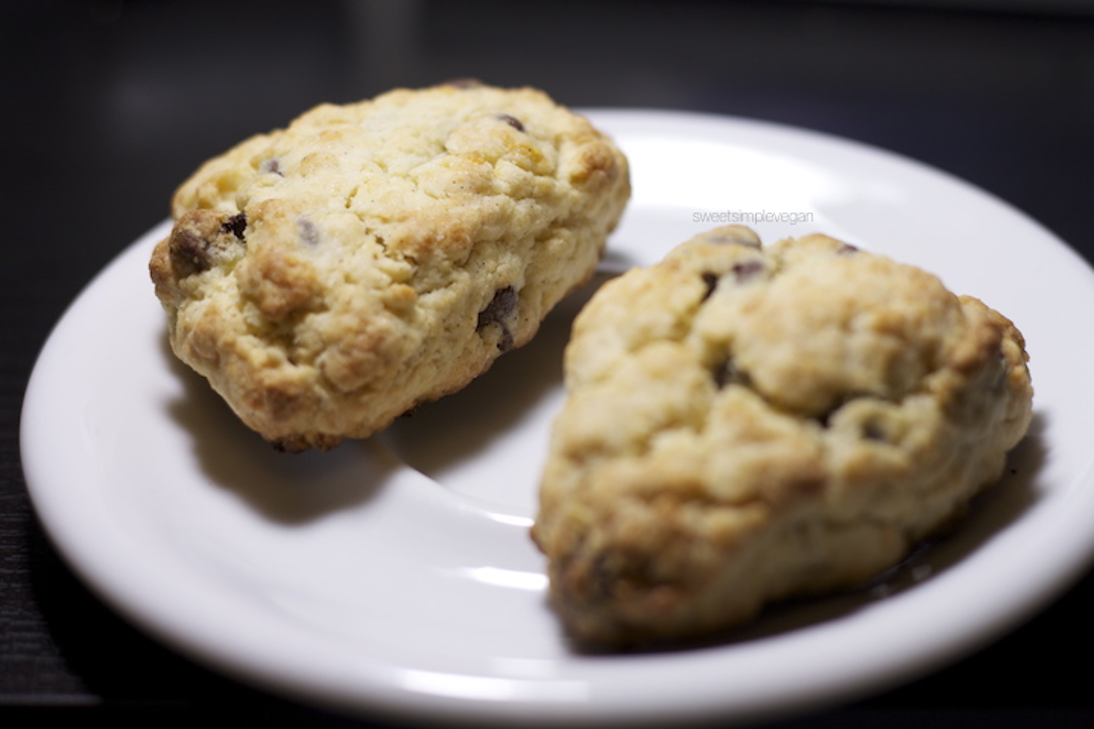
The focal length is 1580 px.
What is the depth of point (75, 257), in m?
0.394
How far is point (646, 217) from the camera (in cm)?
36.4
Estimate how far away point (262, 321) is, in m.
0.281
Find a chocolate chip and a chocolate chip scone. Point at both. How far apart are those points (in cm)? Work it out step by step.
Chocolate chip: pixel (500, 315), depth ≈ 30.2 cm
Chocolate chip scone: pixel (766, 432), depth ≈ 23.8 cm
Gap across the image ≈ 4.6 cm
Depth gap = 30.2 − 23.8 = 6.4 cm
Straight-line distance = √(gap across the image² + depth gap²) = √(4.6² + 6.4²) = 7.9 cm
